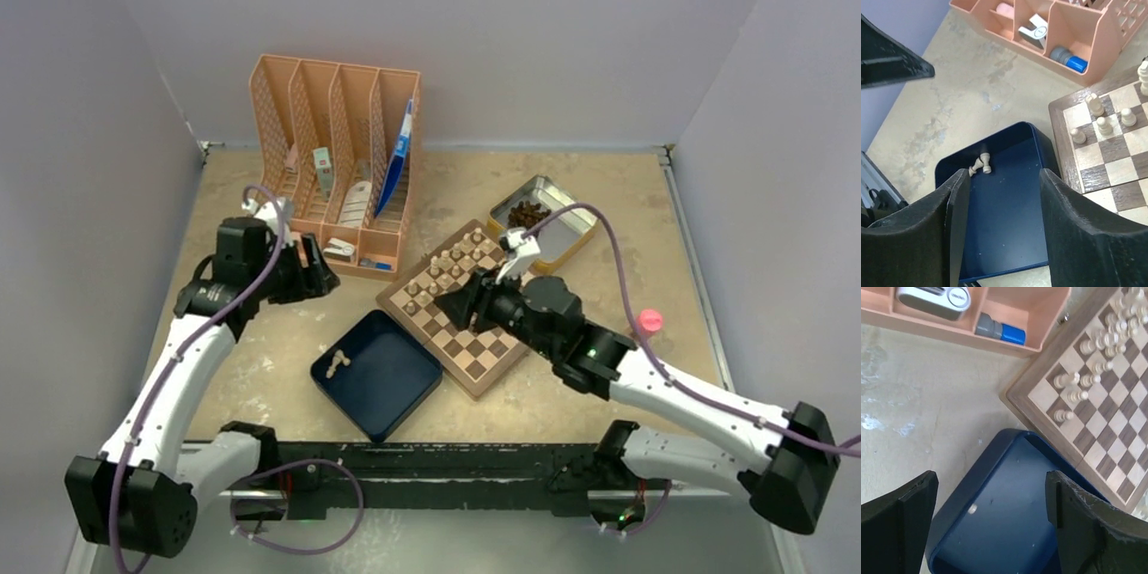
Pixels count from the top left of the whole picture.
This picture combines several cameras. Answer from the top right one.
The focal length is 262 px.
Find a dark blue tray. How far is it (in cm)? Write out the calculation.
Position in the image: (1006, 221)
Opposite edges: (986, 138), (1021, 270)
Apparent span = sqrt((1021 - 986)^2 + (270 - 138)^2) = 137 px
Actual span: about 19.2 cm
Depth = focal length * actual span / apparent span = 262 * 19.2 / 137 = 36.7 cm
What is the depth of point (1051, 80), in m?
0.427
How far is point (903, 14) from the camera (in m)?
0.625
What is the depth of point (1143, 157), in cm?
29.2
